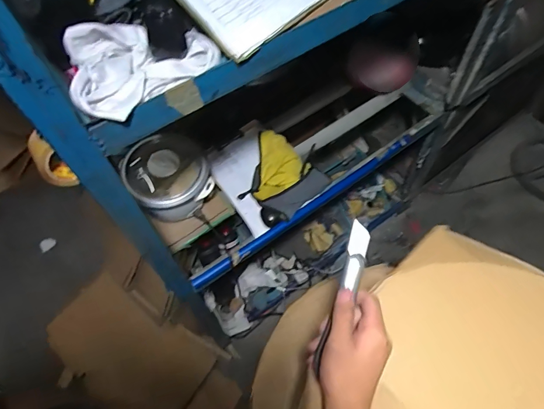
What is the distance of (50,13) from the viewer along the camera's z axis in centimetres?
59.9

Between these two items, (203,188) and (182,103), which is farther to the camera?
(203,188)

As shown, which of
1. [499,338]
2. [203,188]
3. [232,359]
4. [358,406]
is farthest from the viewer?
[232,359]

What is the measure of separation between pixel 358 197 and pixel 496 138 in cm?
109.0

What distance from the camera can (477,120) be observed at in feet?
5.666

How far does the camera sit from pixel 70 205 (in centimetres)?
188.8

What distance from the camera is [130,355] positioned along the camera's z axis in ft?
5.290

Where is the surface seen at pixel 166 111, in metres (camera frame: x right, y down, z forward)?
(-0.139, -0.122, 0.485)

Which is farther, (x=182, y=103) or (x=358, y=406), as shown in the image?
(x=182, y=103)

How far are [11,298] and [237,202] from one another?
1494mm

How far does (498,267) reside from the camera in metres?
0.499

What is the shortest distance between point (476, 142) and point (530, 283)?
1.574 metres

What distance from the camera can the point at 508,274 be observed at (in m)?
0.493

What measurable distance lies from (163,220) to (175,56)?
58.0 centimetres

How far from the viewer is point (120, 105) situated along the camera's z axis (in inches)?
17.75

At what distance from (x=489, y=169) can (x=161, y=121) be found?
2117 mm

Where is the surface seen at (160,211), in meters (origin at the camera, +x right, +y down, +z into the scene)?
(-0.272, 0.016, 0.904)

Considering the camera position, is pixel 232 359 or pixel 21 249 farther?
pixel 21 249

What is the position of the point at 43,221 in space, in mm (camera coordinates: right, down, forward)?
(-1174, 85, 1895)

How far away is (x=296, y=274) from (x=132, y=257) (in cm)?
82.0

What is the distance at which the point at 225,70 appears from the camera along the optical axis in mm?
500

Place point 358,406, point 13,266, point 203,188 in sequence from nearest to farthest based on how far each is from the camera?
point 358,406, point 203,188, point 13,266

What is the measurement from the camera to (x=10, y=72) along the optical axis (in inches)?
13.39
